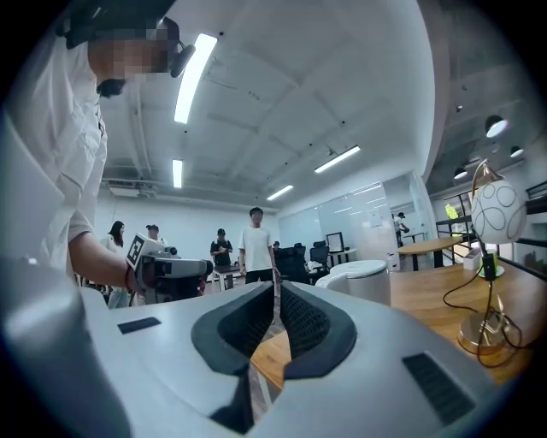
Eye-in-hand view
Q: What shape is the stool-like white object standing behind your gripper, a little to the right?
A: Roughly cylindrical
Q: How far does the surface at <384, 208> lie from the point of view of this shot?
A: approx. 2.82 meters
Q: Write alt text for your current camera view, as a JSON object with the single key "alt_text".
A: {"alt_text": "Fisheye view past a gripper's dark jaws into a bright indoor room, with several people standing in the background and a lamp on a wooden table to the right."}
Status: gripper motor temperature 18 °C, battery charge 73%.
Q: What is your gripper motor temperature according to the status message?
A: 18 °C
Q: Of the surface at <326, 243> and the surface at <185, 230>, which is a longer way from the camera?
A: the surface at <185, 230>
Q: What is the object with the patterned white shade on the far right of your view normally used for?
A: It is a lamp, used to give light.
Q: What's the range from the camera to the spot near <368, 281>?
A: approx. 0.21 meters
